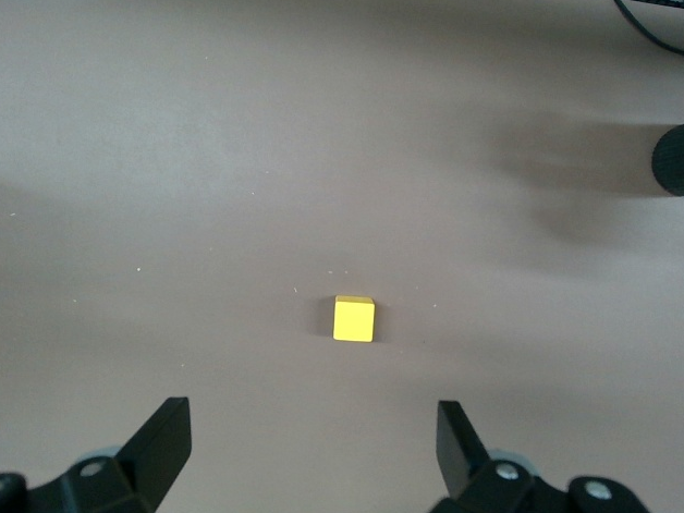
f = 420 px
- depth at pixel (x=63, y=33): 22 inches
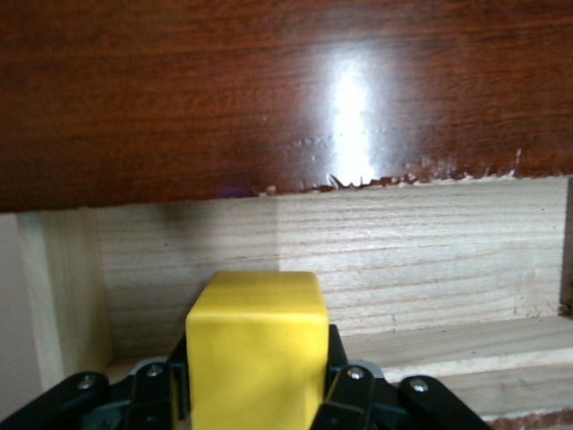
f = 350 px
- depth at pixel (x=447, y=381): 7 inches
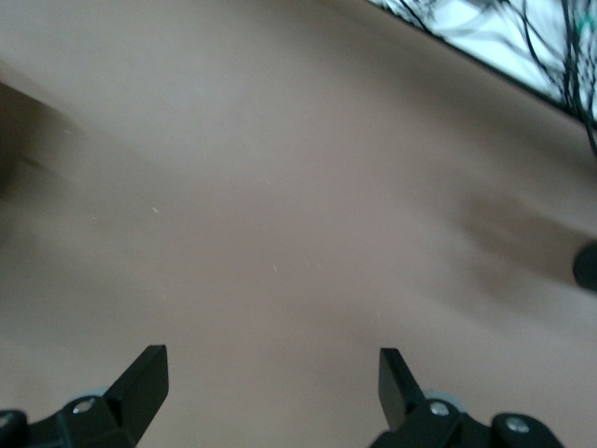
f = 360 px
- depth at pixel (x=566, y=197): 24 inches
